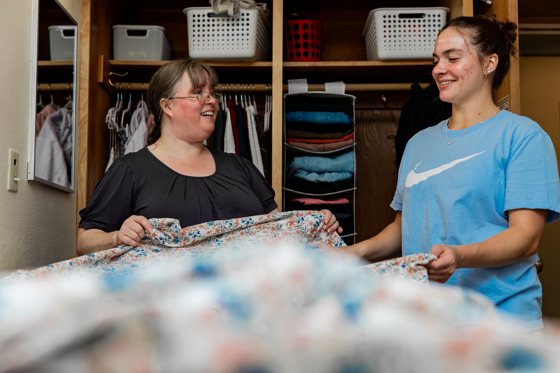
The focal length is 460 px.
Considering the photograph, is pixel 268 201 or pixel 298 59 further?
pixel 298 59

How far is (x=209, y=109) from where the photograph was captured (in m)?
1.48

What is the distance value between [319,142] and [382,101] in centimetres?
57

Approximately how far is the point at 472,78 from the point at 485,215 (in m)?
0.37

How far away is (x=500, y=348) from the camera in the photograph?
0.29m

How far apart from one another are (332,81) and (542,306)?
6.14ft

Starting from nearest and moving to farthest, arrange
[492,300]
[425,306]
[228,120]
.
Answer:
[425,306] < [492,300] < [228,120]

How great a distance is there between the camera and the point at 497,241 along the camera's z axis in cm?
93

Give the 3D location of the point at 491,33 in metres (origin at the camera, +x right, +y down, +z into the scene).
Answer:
(0.56, -0.41, 1.21)

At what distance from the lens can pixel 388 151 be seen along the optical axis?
2.60 metres

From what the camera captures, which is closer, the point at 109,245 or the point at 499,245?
the point at 499,245

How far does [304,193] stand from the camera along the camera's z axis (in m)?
2.19

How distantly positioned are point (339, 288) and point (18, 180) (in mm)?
1267

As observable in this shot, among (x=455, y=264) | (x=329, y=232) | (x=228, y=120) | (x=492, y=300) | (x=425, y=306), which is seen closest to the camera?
(x=425, y=306)

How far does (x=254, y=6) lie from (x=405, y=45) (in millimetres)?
722

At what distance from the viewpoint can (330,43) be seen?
103 inches

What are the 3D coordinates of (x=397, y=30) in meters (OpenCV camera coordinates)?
(0.55, -0.73, 2.12)

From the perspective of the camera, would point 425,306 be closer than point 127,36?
Yes

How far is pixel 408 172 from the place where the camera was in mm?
1276

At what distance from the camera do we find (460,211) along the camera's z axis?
1.06 metres

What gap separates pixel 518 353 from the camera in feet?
0.95

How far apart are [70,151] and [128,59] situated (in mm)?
658

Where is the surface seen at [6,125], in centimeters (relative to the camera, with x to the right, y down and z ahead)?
(-76, -17, 127)
